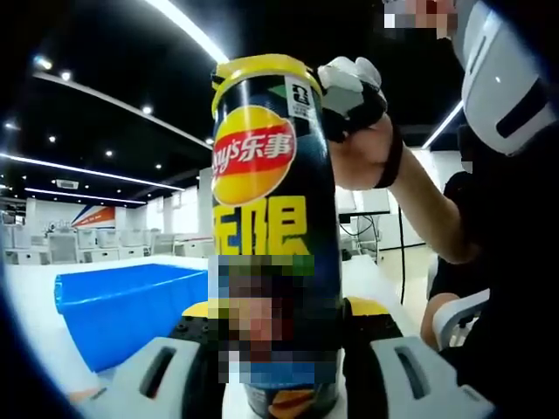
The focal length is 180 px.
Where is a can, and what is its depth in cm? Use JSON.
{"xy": [272, 183], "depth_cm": 6.8}
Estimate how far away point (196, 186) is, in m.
5.169
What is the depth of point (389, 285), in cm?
29.0
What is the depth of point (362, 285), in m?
0.322
